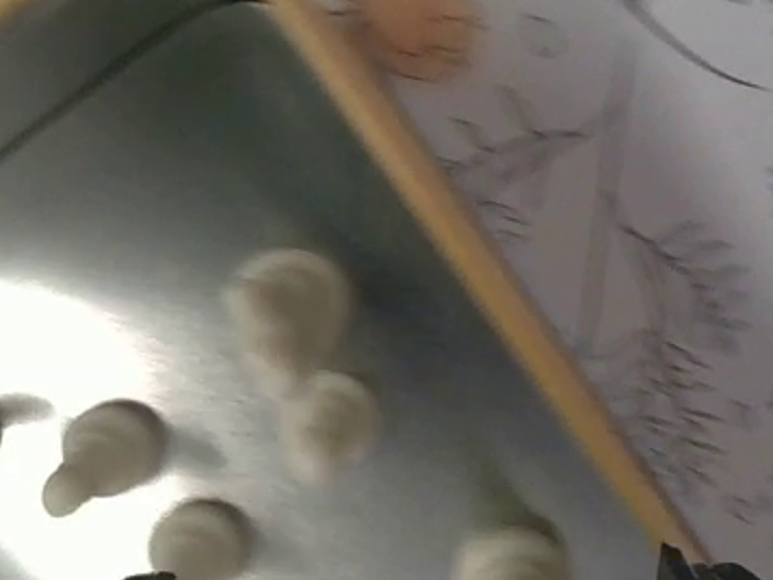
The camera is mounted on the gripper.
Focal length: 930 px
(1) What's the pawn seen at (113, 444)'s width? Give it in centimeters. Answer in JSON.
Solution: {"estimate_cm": 1.4}
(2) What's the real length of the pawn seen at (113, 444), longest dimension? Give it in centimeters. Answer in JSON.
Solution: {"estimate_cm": 2.0}
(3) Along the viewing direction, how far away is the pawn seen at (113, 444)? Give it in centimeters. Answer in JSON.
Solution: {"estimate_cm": 15.3}
